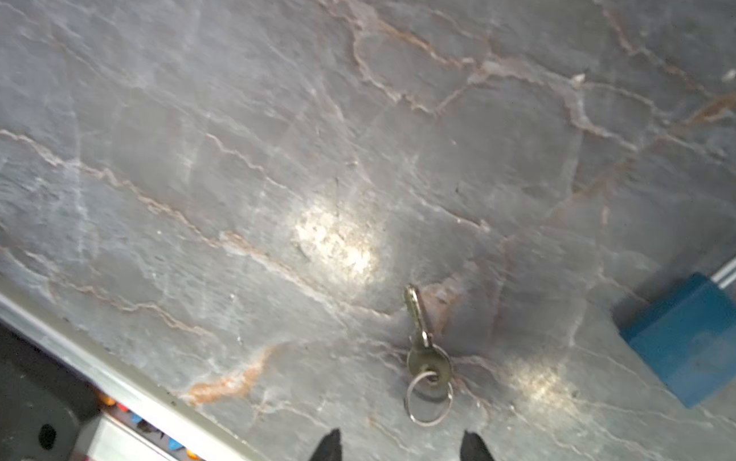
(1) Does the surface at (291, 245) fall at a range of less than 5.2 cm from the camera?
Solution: no
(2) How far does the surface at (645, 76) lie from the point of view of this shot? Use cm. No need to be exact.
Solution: Around 9 cm.
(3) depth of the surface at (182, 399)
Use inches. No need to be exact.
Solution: Its depth is about 6 in.
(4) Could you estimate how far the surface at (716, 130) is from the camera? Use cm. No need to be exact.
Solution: 9 cm.
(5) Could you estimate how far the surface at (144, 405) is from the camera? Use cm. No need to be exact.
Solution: Approximately 14 cm.
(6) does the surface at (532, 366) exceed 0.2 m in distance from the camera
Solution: no
